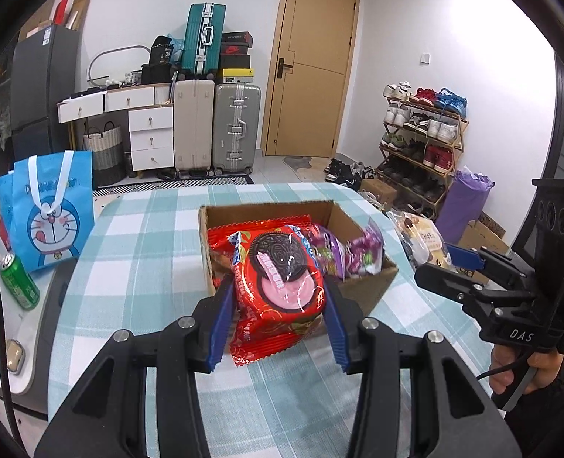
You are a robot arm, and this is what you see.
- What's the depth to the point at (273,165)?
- Around 278 cm.
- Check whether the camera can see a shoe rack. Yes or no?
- yes
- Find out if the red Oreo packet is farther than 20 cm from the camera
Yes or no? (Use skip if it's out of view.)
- no
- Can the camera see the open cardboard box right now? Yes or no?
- yes
